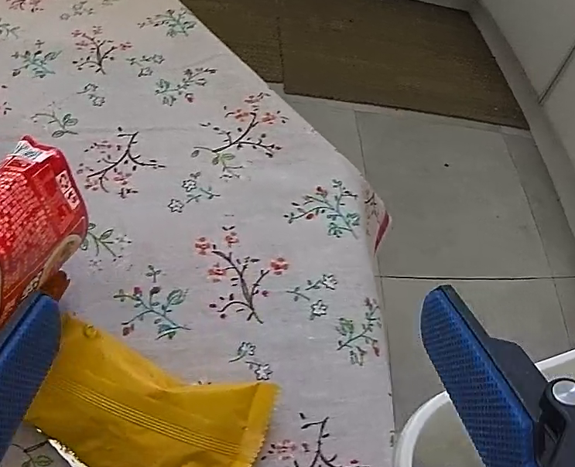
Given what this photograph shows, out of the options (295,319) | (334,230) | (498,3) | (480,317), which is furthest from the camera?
(498,3)

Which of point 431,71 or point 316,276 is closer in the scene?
point 316,276

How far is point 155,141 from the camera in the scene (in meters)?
0.305

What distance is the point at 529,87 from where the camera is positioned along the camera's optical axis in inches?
32.03

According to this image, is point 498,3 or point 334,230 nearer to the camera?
point 334,230

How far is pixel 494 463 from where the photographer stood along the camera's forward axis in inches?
3.03

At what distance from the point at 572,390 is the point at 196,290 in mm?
209

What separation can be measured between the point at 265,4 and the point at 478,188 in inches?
21.06

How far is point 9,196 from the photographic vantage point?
0.500 feet

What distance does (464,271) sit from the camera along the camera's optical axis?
0.623 metres

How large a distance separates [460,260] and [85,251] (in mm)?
518

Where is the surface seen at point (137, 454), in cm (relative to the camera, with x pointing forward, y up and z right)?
(18.9, -10.0, -6.3)

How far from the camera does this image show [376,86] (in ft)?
2.586

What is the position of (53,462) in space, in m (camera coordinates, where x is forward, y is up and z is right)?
(0.191, -0.115, -0.107)

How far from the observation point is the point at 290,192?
12.03 inches

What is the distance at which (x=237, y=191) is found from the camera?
297 millimetres

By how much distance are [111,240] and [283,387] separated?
0.126 m

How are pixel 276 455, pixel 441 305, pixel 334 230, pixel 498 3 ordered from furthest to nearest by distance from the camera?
pixel 498 3 > pixel 334 230 > pixel 276 455 > pixel 441 305

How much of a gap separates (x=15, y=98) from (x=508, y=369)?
0.338 meters

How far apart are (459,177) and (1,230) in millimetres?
685

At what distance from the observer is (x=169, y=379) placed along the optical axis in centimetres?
21.3

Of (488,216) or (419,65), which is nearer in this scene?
(488,216)

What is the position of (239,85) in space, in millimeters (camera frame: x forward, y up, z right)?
(346, 111, -35)
